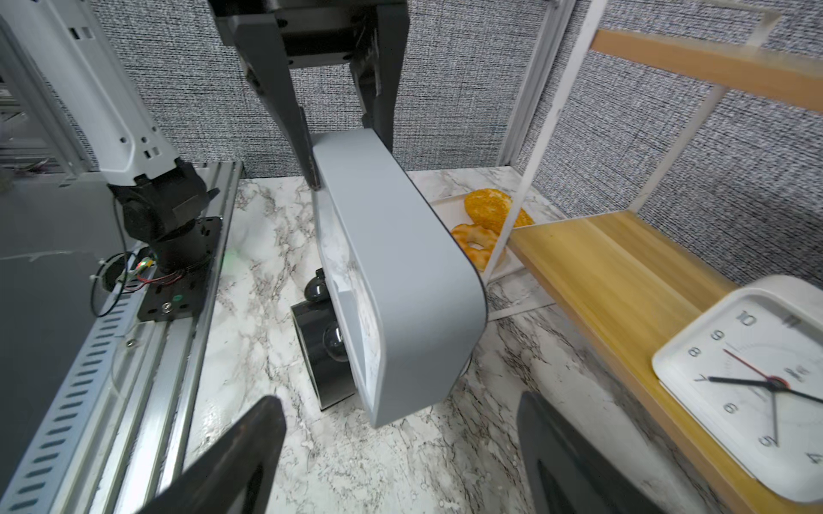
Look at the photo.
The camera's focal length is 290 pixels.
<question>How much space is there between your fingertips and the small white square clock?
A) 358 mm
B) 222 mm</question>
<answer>B)</answer>
